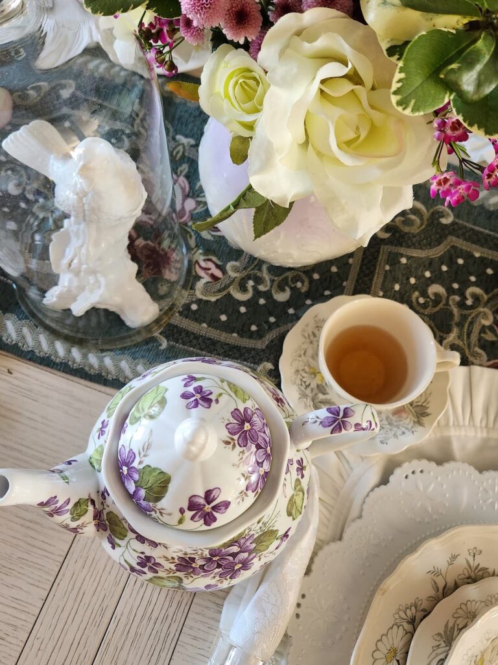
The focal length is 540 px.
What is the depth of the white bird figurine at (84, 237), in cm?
49.9
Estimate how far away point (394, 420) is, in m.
0.596
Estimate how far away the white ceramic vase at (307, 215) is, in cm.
51.1
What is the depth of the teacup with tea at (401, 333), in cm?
59.0
